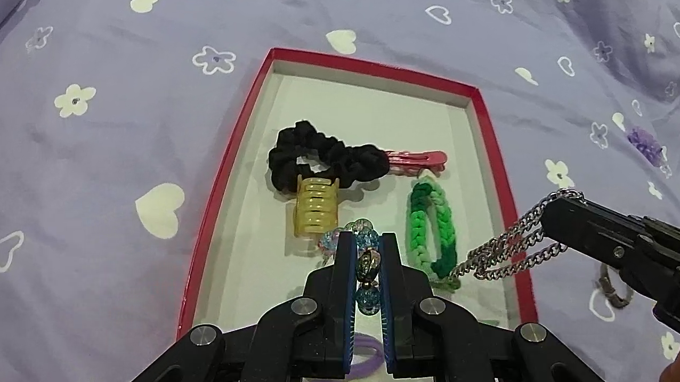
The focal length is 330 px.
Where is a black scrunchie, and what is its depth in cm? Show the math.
Pixel: (364, 163)
Endpoints: (268, 159), (378, 149)
Apparent size = √((378 − 268)² + (159 − 149)²) = 110 px
True size ≈ 8.1 cm
Distance from the camera = focal length × true size / apparent size = 330 × 8.1 / 110 = 24.3 cm
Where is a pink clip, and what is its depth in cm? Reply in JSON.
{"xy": [402, 161], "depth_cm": 25.7}
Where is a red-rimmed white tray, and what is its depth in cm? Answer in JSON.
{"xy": [248, 261], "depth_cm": 18.9}
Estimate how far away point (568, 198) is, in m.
0.125
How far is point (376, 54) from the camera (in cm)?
34.9
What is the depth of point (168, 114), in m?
0.227
